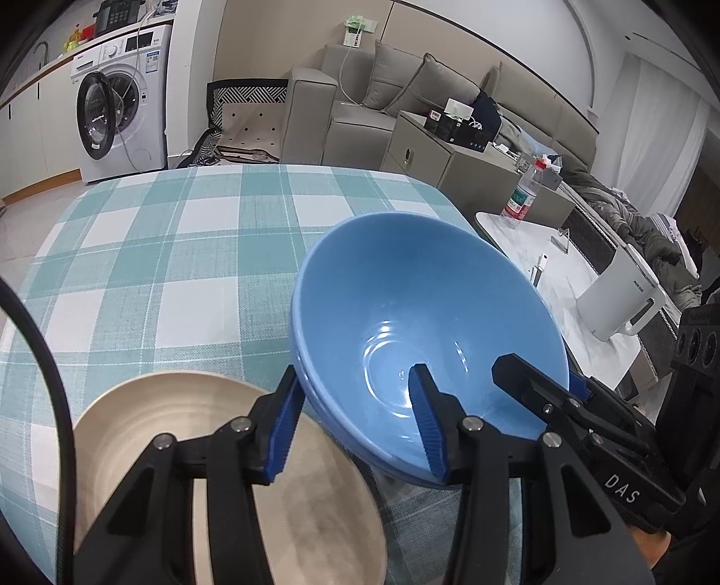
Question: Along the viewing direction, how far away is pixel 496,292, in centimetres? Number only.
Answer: 18.9

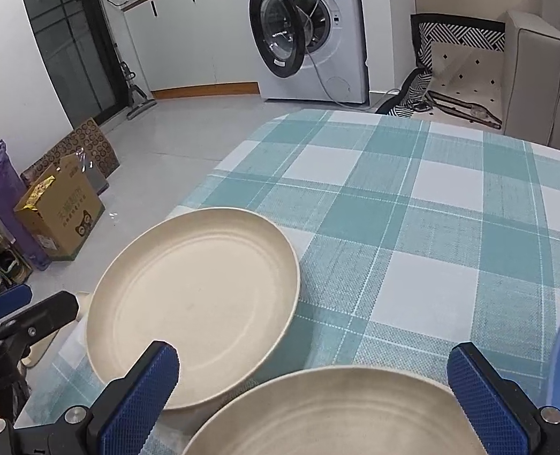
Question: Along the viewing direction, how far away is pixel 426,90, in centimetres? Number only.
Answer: 153.8

